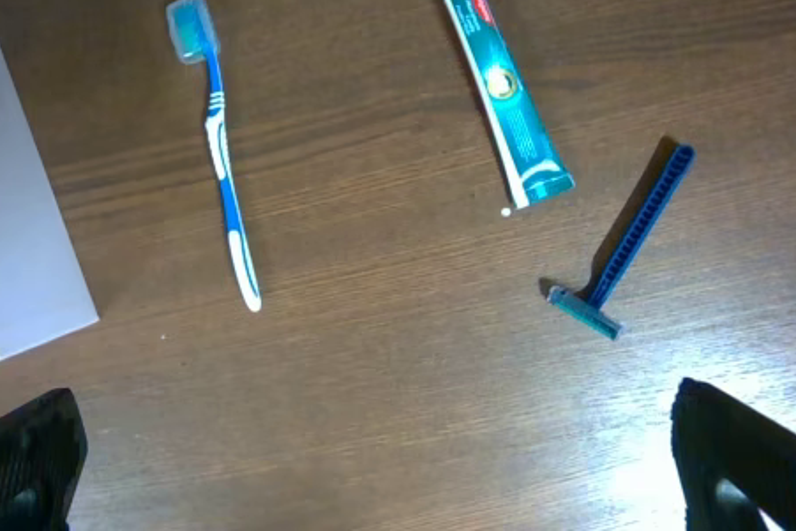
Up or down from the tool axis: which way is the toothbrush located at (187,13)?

up

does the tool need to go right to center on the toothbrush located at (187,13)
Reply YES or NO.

NO

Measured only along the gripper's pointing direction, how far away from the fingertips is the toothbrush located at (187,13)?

0.282 metres

